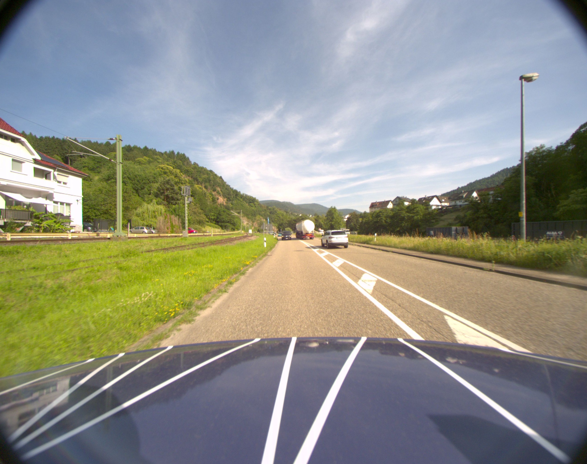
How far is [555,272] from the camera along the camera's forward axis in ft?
20.3

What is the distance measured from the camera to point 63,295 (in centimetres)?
471

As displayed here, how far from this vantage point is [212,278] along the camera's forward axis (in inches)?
270

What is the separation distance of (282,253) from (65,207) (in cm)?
3115

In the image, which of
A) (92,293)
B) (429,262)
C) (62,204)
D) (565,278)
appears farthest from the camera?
(62,204)

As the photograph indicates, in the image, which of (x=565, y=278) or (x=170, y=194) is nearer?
(x=565, y=278)

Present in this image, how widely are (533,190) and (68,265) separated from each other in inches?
3735

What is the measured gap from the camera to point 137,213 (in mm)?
52855

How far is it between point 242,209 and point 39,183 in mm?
43367

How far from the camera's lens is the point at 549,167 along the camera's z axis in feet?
205

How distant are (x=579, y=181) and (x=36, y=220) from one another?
355 ft

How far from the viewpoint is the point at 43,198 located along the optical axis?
80.1ft

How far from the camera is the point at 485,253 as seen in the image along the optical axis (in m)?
8.66

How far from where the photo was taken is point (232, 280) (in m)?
7.17

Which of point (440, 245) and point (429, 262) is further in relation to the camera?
point (440, 245)

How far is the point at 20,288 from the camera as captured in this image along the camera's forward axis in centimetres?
464

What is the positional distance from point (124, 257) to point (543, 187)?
10661cm

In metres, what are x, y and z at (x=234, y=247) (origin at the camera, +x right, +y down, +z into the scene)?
(-5.35, 1.22, 18.37)

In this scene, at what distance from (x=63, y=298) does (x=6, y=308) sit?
76 centimetres

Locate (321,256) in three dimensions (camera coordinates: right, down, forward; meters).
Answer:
(1.80, 1.49, 13.75)

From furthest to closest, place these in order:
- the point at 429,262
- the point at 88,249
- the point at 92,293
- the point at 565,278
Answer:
the point at 88,249 → the point at 429,262 → the point at 565,278 → the point at 92,293

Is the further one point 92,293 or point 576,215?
point 576,215

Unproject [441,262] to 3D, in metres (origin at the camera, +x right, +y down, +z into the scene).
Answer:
(6.38, 1.24, 8.95)
